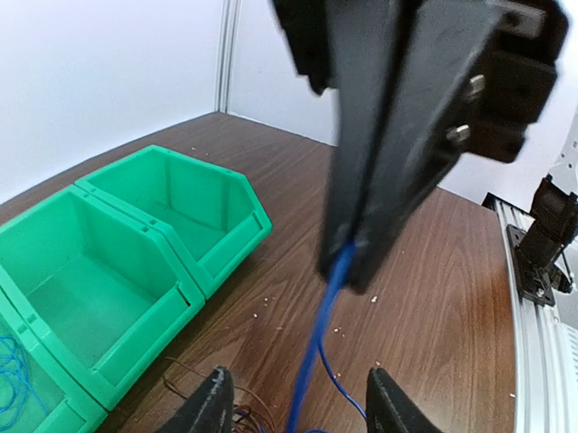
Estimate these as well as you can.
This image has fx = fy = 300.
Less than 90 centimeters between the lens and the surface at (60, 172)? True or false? true
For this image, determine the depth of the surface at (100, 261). 27.5 centimeters
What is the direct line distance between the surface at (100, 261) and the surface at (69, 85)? 34.9 centimeters
